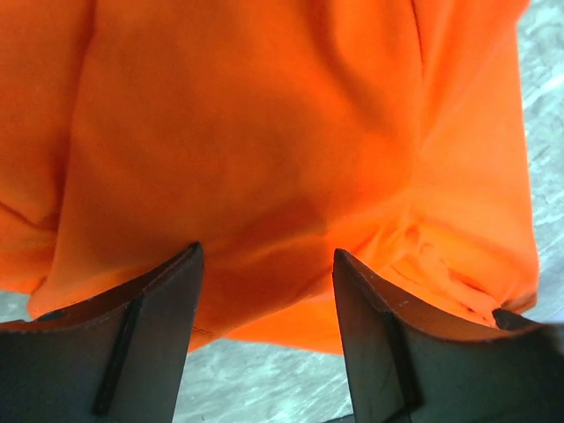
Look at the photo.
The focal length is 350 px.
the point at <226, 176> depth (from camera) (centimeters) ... 12.7
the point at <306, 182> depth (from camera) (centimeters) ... 13.9
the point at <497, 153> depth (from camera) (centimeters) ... 19.6
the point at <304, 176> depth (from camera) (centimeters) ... 13.7
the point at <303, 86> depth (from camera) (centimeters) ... 11.7
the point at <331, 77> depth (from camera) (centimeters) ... 11.8
